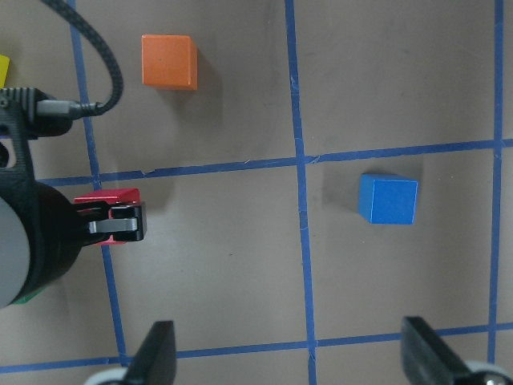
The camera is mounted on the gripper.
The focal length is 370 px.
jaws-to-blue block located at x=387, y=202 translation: right 0.13 metres, up 0.02 metres, forward 0.25 metres
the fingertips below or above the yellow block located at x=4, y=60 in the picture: below
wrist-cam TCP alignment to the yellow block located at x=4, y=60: left 0.29 metres, up 0.18 metres
